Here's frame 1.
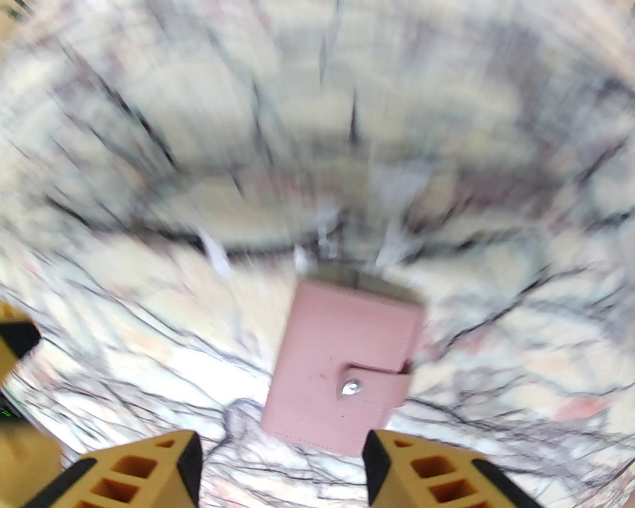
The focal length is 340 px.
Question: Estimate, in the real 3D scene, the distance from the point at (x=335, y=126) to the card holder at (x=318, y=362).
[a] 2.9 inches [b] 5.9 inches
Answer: b

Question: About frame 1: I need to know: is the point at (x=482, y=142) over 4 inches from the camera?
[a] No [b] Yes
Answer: b

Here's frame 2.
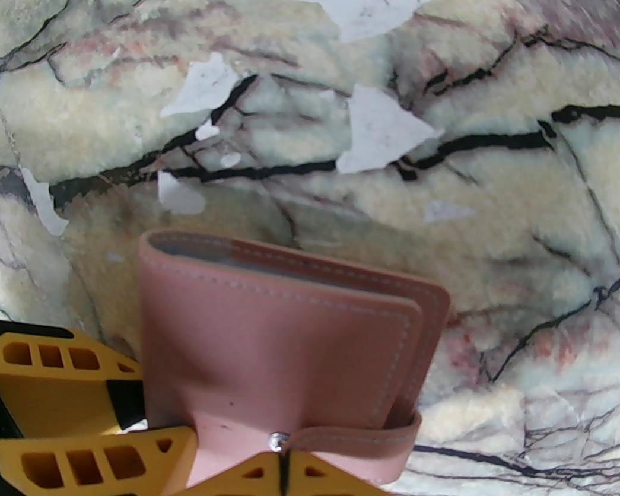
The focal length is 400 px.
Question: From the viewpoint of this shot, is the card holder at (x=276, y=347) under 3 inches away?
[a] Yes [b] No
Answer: b

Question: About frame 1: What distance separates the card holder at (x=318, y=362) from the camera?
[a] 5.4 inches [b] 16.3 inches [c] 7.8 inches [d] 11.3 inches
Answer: c

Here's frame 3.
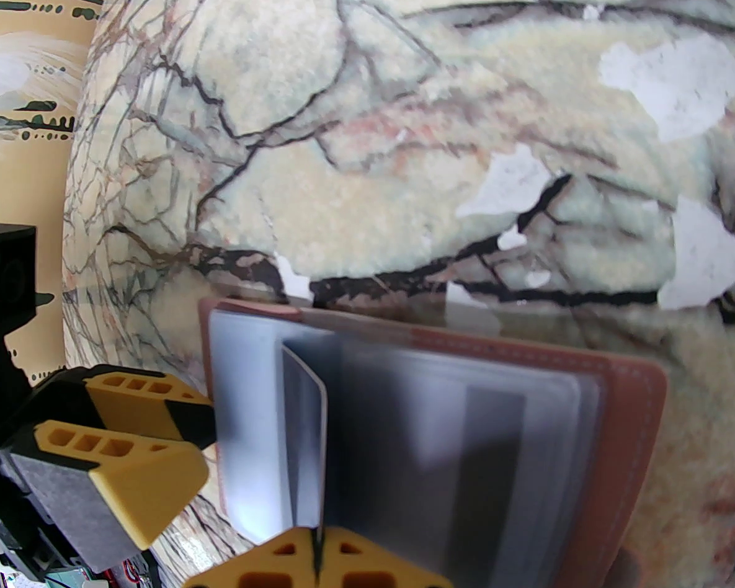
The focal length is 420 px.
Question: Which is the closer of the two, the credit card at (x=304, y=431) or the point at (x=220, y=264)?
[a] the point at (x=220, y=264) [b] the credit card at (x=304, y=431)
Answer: b

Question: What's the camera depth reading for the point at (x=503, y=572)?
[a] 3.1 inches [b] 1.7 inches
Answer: a

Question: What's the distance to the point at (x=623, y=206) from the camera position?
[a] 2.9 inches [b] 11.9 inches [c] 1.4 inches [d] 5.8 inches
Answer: a

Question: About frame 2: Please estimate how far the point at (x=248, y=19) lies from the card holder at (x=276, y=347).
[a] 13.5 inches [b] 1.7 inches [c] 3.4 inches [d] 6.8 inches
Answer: c

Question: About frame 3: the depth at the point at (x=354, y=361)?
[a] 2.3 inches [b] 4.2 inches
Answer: b

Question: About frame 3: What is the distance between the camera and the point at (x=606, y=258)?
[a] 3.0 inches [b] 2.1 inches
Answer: a

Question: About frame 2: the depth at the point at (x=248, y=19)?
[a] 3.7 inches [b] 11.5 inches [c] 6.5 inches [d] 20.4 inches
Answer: a

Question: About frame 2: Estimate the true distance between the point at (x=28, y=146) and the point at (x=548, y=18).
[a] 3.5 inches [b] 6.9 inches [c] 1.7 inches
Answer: b

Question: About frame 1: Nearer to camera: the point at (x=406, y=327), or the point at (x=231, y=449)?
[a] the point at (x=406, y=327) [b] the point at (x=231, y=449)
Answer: a

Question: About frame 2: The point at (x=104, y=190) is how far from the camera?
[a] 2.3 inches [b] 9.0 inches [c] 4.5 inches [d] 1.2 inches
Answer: c

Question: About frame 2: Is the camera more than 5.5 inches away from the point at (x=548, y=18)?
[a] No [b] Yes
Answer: a

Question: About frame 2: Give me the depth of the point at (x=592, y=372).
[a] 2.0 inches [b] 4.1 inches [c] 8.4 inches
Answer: b

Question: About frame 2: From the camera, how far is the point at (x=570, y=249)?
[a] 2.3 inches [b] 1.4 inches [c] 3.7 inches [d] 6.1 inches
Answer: c

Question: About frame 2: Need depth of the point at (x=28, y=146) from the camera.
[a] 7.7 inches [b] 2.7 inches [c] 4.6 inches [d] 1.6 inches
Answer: c

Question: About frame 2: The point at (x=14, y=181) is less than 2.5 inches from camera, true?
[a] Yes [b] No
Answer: b

